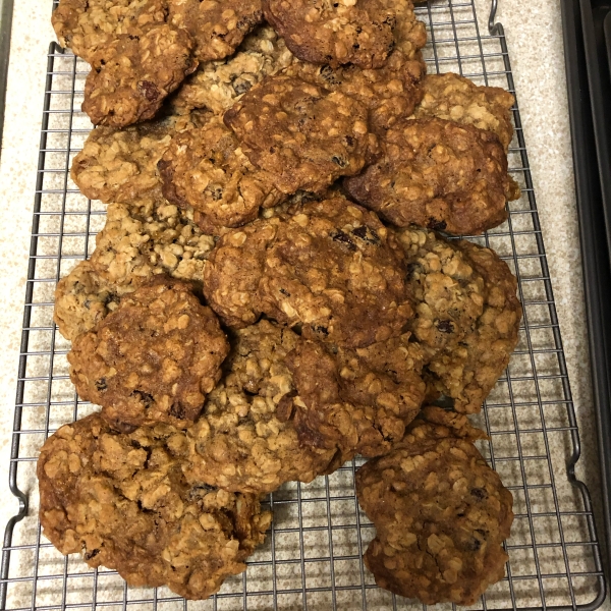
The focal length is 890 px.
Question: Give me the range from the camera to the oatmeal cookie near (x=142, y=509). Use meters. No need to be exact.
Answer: The depth is 0.39 meters.

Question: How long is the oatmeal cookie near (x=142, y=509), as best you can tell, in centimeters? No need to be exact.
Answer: About 10 centimeters, I think.

